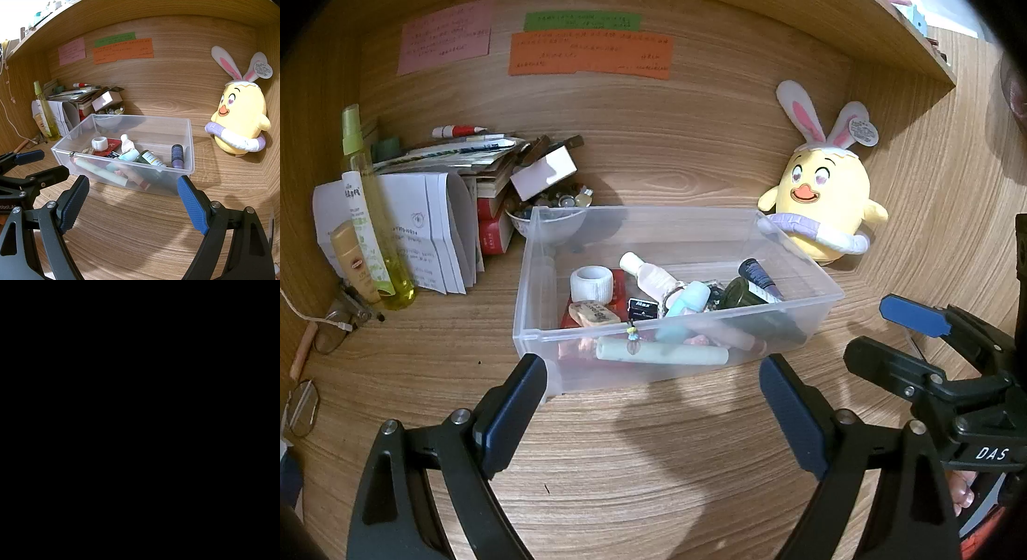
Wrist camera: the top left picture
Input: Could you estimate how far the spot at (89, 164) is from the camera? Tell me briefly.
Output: Around 21.8 cm.
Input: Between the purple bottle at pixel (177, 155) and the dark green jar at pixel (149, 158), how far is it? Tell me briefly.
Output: Around 7.0 cm, point to point.
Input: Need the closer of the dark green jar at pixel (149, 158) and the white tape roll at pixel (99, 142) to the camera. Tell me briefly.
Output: The dark green jar, I think.
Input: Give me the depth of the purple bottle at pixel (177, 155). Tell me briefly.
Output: 25.8 cm or so.
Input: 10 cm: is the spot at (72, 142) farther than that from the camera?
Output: Yes.
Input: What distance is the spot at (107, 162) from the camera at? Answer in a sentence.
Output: The depth is 19.6 cm.
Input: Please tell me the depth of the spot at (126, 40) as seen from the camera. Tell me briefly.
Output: 32.0 cm.
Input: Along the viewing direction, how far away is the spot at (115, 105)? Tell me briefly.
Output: Looks like 42.5 cm.
